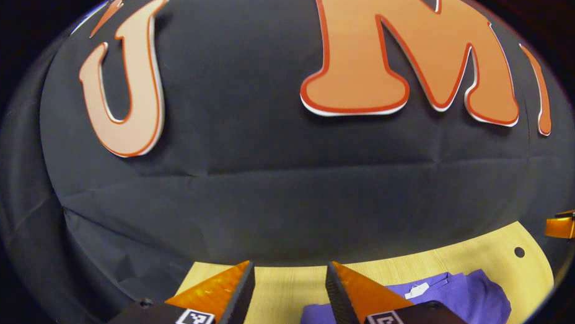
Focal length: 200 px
Prompt: distance camera point (133, 177)
Report lengths in centimeters. A rough figure will do.
Response: 29cm

Prompt: How far from the camera would you say point (393, 246) is (centimeters)? A rough figure will do.
Response: 34cm

Prompt: Report the depth value at point (434, 282). Report lengths in centimeters. A rough figure will do.
Response: 29cm

Prompt: In three-dimensional space, how far apart are point (217, 223) and point (145, 190) (centimeters)? A rough figure will do.
Response: 16cm

Prompt: Of point (411, 208) and point (217, 223), which is a longer way from the camera?
Response: Point (217, 223)

Prompt: Compute the depth of point (145, 190) in camera coordinates. Report lengths in centimeters. A rough figure will do.
Response: 30cm

